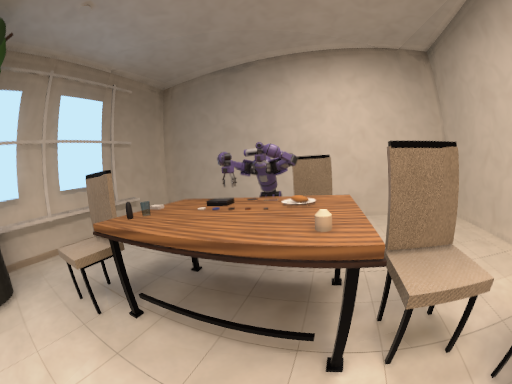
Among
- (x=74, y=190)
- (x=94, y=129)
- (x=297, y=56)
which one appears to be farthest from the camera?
(x=297, y=56)

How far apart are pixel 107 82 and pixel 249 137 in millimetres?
3391

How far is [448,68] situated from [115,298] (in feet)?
19.085

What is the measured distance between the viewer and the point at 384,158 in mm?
3356

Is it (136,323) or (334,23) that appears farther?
(334,23)

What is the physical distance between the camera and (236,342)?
1032 mm

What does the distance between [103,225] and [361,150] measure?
156.22 inches

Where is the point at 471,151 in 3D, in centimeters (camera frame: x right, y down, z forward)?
(354.0, -66.5, 199.9)

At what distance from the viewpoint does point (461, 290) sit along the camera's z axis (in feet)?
1.567

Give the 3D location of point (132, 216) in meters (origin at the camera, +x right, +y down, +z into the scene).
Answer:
(-0.843, 0.167, 1.227)

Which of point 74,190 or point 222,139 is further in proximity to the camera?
point 222,139

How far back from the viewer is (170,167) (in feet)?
16.364

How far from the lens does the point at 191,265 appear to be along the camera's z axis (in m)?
2.184

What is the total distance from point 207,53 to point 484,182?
212.72 inches

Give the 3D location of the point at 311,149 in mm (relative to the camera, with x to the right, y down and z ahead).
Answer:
(1068, -818, 3812)

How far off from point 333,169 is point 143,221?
11.266ft

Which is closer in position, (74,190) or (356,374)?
(356,374)

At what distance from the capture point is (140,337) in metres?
0.992

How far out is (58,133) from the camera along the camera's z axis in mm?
2198

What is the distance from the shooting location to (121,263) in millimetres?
1182

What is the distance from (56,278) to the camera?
1495mm

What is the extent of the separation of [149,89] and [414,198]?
561.5cm

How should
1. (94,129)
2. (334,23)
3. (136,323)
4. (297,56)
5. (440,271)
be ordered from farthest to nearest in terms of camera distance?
(297,56) > (94,129) > (334,23) > (136,323) > (440,271)
